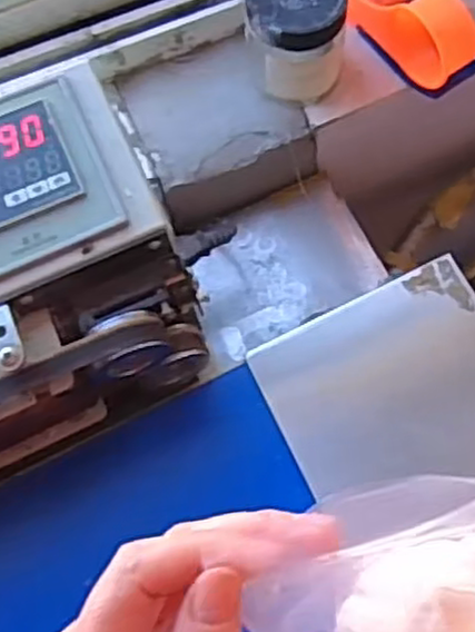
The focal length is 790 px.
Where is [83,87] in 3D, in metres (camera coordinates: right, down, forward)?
(-0.093, -0.139, 0.480)

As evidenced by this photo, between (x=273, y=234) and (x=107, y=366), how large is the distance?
302 millimetres

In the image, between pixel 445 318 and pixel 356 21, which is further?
pixel 356 21

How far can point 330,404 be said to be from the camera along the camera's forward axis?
534 mm

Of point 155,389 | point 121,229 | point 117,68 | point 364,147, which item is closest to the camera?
point 121,229

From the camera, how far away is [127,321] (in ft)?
1.536

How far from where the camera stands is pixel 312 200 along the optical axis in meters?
0.740

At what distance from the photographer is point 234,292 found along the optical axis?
71.2cm

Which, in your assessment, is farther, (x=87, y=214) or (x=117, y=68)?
(x=117, y=68)

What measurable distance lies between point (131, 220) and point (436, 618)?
0.254 metres

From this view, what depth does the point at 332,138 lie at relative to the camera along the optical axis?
1.043m

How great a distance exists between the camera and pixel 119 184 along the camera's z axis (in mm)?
455

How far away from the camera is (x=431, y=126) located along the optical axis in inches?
40.69

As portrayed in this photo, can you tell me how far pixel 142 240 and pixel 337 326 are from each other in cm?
15.7

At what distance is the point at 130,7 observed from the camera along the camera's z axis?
725 mm

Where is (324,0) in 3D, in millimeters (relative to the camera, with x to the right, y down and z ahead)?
(69, -253, 612)

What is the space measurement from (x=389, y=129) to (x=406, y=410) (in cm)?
59.2

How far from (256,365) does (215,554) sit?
283mm

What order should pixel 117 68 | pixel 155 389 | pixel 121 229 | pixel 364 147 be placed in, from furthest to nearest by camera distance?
pixel 364 147 > pixel 117 68 > pixel 155 389 > pixel 121 229

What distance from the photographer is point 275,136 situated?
69.4 centimetres

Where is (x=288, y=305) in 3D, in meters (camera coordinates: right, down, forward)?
(0.045, -0.010, 0.700)

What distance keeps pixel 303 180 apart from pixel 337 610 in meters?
0.457

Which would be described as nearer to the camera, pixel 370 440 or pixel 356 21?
pixel 370 440
